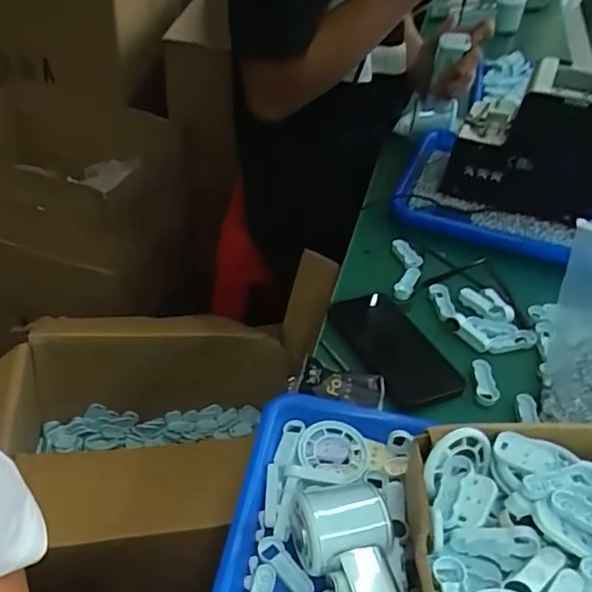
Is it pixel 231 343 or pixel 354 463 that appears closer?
pixel 354 463

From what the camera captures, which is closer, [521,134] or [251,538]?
[251,538]

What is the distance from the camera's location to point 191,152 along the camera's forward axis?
1.25m

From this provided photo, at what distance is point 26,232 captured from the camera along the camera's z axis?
42.29 inches

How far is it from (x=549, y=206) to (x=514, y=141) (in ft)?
0.29

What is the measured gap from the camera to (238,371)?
0.91m

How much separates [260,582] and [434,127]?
692mm

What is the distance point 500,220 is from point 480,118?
0.12 metres

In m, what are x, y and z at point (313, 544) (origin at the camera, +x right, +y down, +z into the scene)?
(0.012, 0.170, 0.362)

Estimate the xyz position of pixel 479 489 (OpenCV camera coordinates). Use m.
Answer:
(0.121, 0.130, 0.371)

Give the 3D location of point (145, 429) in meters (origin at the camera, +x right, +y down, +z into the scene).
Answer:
(-0.262, 0.234, 0.920)

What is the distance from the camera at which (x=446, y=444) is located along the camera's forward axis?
0.38 meters

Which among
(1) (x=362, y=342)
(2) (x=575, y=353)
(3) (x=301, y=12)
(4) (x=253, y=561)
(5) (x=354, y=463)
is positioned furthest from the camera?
(3) (x=301, y=12)

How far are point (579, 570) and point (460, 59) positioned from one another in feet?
2.05

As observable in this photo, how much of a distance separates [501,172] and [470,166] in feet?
0.12

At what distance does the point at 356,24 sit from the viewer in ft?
2.13

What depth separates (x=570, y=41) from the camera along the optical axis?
1.46 meters

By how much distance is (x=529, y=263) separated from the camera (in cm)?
64.7

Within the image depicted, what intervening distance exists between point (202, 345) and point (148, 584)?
387 mm

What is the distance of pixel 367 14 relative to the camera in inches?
25.41

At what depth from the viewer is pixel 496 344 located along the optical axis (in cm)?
56.4

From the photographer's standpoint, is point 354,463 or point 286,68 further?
point 286,68

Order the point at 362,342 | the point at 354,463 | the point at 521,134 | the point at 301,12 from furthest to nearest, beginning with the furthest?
the point at 301,12 > the point at 521,134 > the point at 362,342 > the point at 354,463
